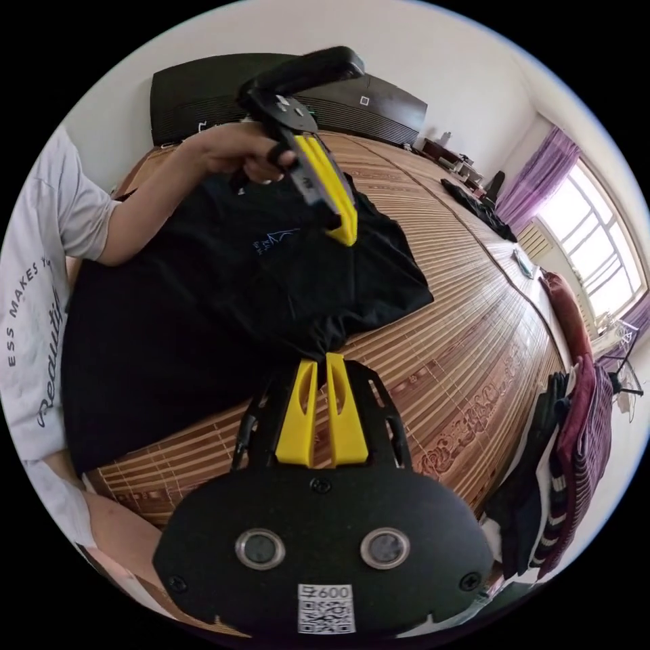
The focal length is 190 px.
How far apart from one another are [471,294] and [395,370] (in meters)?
0.358

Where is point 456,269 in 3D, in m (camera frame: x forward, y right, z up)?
(0.453, 0.372, 0.185)

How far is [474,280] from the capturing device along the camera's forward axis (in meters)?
0.460

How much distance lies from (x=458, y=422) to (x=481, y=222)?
1.282 metres

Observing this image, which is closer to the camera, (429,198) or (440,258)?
(440,258)

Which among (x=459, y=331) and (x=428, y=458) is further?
(x=459, y=331)

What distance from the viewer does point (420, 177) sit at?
813mm

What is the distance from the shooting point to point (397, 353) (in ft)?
0.969

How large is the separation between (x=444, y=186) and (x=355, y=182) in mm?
936

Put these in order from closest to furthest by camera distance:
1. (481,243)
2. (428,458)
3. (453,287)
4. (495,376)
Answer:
(428,458)
(495,376)
(453,287)
(481,243)

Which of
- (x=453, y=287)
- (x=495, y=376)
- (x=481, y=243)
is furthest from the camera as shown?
(x=481, y=243)

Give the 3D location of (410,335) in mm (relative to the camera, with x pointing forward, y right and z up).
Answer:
(316, 149, -3)

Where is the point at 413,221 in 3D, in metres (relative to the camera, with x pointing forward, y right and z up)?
(0.509, 0.279, 0.356)

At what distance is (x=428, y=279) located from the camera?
0.397m

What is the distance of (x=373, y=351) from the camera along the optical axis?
285 millimetres

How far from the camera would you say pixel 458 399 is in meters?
0.267

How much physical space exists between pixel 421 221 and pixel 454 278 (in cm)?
24.8

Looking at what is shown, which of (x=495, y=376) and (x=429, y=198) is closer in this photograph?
(x=495, y=376)

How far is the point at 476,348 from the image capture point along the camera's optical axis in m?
0.334

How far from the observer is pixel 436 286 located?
0.393 m

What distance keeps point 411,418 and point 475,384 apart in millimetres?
164

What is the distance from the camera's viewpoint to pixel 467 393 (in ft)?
0.900

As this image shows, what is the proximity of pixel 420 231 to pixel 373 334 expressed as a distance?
42.7cm
